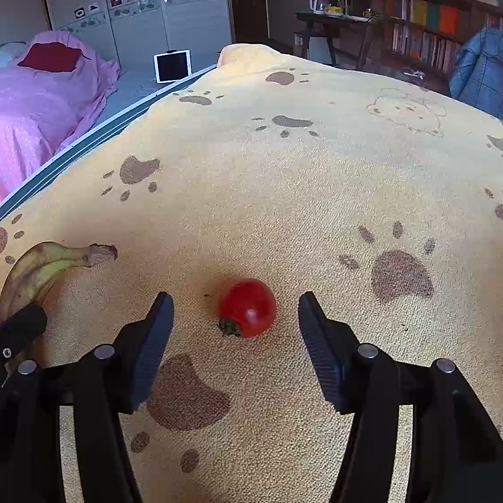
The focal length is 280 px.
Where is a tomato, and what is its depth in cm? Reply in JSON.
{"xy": [246, 307], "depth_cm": 12.3}
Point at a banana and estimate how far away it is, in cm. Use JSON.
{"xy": [34, 271], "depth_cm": 12.5}
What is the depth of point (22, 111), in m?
0.820
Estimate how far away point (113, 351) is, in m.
0.073
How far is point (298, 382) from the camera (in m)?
0.116
